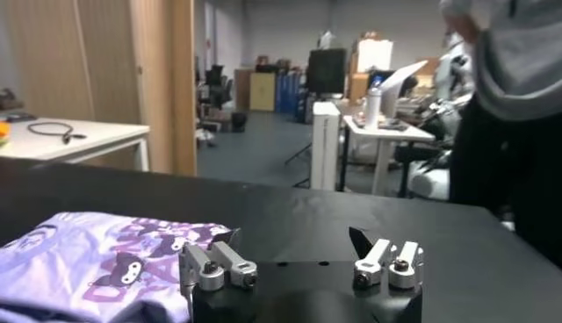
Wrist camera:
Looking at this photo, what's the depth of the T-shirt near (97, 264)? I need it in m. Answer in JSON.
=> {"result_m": 0.33}
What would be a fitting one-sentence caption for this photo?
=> A robot gripper waits beside a printed purple cloth on a black table in a busy workshop.
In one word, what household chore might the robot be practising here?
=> Folding
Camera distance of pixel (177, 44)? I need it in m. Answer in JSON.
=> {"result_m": 2.21}
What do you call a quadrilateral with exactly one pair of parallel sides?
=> A trapezoid (or trapezium)
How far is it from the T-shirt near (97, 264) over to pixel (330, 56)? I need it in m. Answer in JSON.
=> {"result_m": 2.07}
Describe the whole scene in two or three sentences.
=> A black table fills the foreground, with a crumpled lilac cloth printed with dark cartoon characters at the left and metallic gripper parts at the bottom edge. A person in a grey top and dark trousers stands at the right. Behind the table is a cluttered workspace with white tables, a dark screen, boxes and cabinets.
